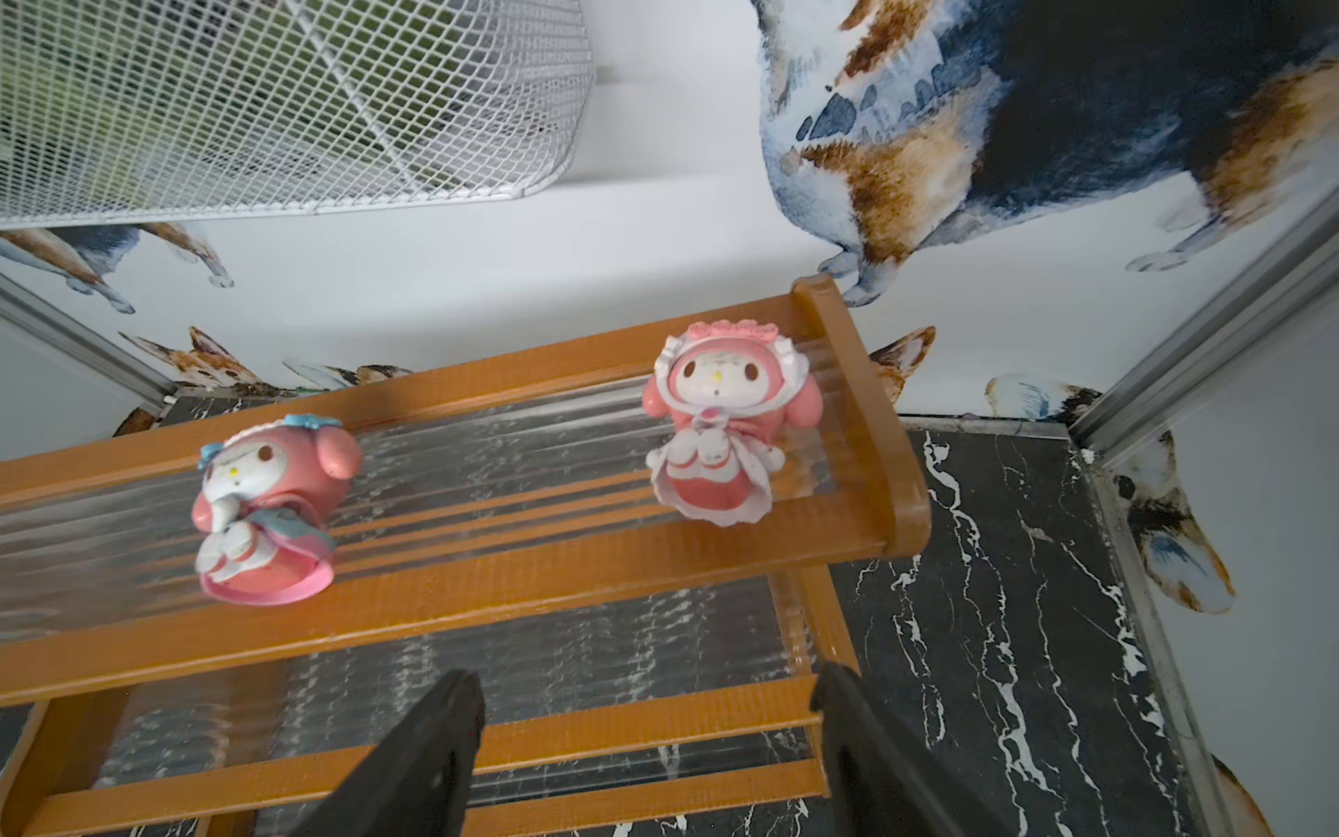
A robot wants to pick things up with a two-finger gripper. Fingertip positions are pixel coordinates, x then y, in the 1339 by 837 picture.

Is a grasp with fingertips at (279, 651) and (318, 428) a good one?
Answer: Yes

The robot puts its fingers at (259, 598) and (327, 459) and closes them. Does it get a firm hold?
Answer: No

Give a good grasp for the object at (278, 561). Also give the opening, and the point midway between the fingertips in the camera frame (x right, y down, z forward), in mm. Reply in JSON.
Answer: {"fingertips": [[192, 602], [393, 418]], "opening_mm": 87, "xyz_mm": [-135, 28, 182]}

